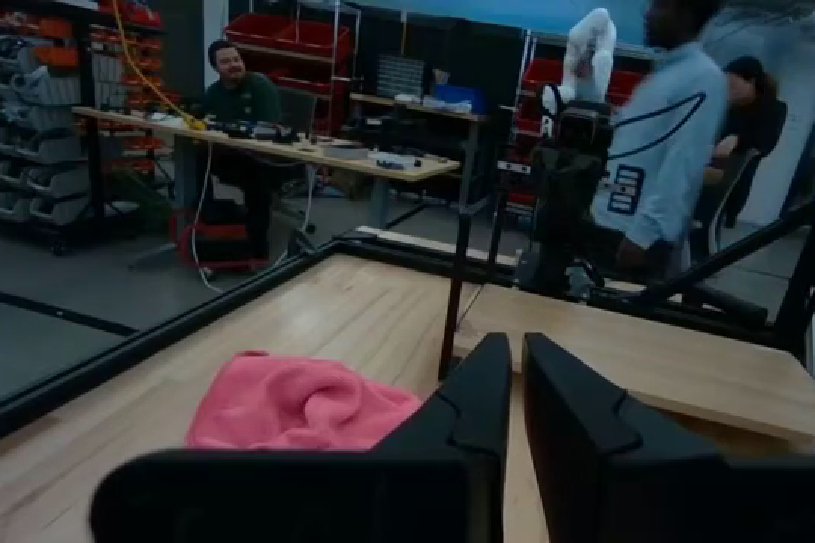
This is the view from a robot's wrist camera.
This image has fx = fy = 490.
**In which horizontal direction in the image should the gripper be moved to line up with the pink cloth at [284, 401]?**
Left

**Would going 100 millimetres forward take the gripper's fingertips beyond the pink cloth at [284, 401]? (yes/no)**
No

